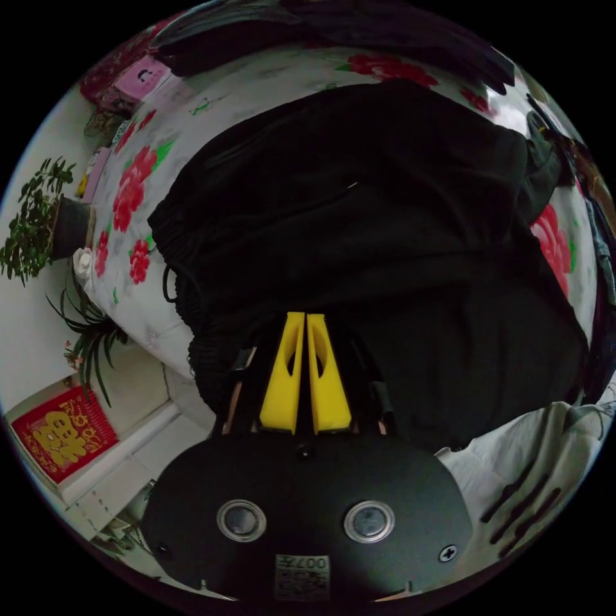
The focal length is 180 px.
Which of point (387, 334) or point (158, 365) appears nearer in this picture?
point (387, 334)

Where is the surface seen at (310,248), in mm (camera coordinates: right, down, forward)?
(-1, -52, 143)

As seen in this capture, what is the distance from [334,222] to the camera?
139mm

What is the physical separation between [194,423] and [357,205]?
2343mm

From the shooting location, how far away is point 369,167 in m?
0.126

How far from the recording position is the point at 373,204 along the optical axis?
0.437 ft

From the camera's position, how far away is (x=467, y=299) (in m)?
0.134

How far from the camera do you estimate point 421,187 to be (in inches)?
4.68

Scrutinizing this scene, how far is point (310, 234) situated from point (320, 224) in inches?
0.49

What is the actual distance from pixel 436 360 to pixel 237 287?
0.203 meters

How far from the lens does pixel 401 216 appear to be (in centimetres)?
13.0

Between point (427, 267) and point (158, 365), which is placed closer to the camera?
point (427, 267)

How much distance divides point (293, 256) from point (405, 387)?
16.1cm

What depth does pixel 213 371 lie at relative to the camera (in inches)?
6.79

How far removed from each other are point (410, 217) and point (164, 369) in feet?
7.226

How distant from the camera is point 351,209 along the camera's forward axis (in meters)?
0.137

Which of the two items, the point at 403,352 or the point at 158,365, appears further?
the point at 158,365

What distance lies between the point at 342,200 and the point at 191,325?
0.197 m

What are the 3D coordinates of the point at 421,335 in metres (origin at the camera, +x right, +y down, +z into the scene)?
(0.101, 0.022, 0.149)

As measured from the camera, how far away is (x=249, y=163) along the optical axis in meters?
0.138

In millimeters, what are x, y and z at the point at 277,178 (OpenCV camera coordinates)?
(-34, -127, 143)
